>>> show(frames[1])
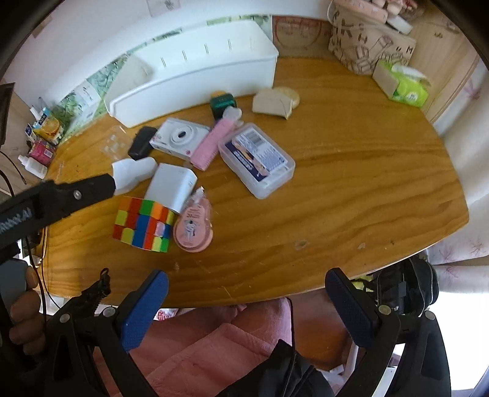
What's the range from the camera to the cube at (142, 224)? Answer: The camera is separated from the cube at (142, 224) by 180 mm.
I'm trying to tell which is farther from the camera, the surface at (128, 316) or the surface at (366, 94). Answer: Of the surface at (128, 316) and the surface at (366, 94), the more remote from the camera is the surface at (366, 94).
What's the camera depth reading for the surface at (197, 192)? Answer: Looking through the camera, the surface at (197, 192) is about 230 mm away.
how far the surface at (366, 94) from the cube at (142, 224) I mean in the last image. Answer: The distance from the surface at (366, 94) to the cube at (142, 224) is 460 mm.
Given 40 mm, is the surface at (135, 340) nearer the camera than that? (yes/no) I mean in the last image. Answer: no
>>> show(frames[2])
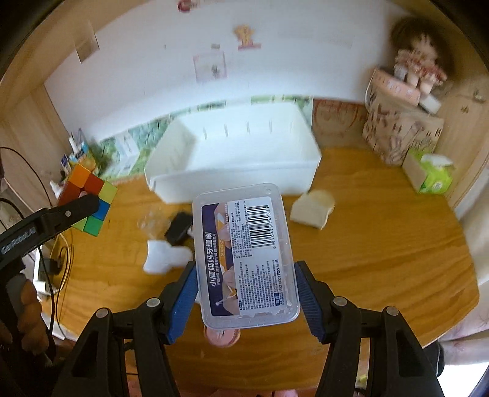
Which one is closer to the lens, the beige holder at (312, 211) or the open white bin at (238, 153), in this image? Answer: Between the open white bin at (238, 153) and the beige holder at (312, 211), the nearer to the camera turns out to be the beige holder.
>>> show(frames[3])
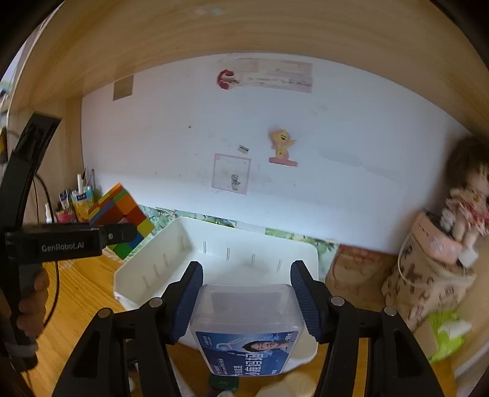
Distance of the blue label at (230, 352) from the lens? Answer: The blue label at (230, 352) has a depth from the camera of 85 mm.
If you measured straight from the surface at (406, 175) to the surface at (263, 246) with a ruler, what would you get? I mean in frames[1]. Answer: The straight-line distance between the surface at (406, 175) and the surface at (263, 246) is 266 mm.
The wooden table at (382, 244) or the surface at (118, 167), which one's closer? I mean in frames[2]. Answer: Between the surface at (118, 167) and the wooden table at (382, 244), the one closer to the camera is the wooden table at (382, 244).
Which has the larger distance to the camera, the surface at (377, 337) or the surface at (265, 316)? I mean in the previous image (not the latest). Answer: Of the two, the surface at (377, 337) and the surface at (265, 316), the farther is the surface at (265, 316).
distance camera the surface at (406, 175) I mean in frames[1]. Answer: The range from the camera to the surface at (406, 175) is 227 mm.
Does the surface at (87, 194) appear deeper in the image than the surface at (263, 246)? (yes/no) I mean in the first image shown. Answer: no
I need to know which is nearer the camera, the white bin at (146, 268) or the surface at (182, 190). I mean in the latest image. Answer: Between the white bin at (146, 268) and the surface at (182, 190), the one closer to the camera is the white bin at (146, 268).
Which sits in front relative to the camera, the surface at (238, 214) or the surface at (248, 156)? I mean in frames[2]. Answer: In the depth comparison of the surface at (238, 214) and the surface at (248, 156), the closer one is the surface at (238, 214).
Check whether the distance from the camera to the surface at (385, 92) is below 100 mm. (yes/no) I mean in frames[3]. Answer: no
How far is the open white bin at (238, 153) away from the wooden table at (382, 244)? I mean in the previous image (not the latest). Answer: The 3D distance between the open white bin at (238, 153) and the wooden table at (382, 244) comes to 360 mm.
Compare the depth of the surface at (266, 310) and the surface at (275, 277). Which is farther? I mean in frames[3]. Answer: For the surface at (266, 310) versus the surface at (275, 277), the deeper object is the surface at (275, 277).
